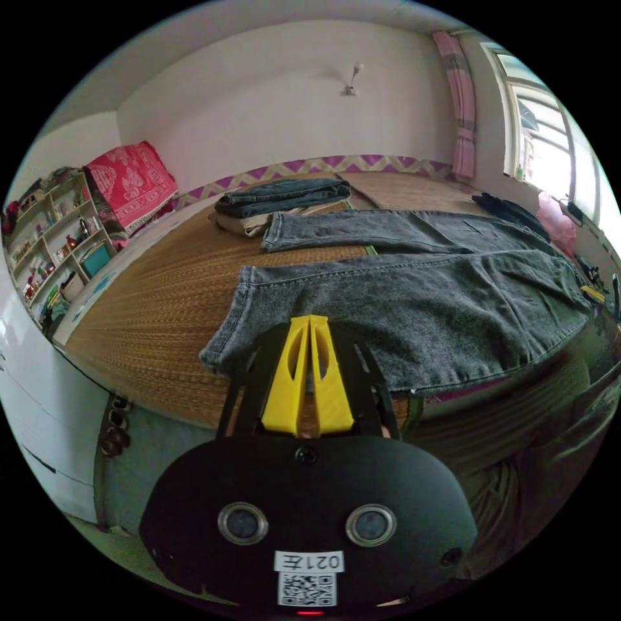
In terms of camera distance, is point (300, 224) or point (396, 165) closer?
point (300, 224)

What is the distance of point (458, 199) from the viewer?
2.529ft

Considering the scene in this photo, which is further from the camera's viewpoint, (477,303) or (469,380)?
(477,303)

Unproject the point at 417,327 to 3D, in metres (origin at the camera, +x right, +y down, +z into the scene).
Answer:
(0.131, 0.015, 0.210)

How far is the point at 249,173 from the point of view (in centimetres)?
172.1

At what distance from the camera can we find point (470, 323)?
0.675 feet

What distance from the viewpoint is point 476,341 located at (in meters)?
0.188

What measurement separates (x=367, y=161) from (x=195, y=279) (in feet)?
7.663

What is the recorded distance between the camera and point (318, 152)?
1.606 metres

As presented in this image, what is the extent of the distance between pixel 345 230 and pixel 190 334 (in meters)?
0.397

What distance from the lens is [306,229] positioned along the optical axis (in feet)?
1.442

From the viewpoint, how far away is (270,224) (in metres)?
0.461

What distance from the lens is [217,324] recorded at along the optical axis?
10.09 inches

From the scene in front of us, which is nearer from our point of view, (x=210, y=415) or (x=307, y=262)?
(x=210, y=415)

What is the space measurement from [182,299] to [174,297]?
3.5 centimetres

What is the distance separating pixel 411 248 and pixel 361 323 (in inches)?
10.06

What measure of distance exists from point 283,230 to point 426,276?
1.154 feet

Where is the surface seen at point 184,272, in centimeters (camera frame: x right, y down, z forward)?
(-34.6, -11.6, 40.7)

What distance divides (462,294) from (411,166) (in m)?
2.458

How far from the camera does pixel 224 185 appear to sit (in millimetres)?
1775

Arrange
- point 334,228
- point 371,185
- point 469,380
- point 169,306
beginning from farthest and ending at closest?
1. point 371,185
2. point 334,228
3. point 169,306
4. point 469,380

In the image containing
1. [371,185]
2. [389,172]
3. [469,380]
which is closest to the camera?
[469,380]

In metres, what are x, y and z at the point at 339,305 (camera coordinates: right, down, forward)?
(0.034, -0.014, 0.247)
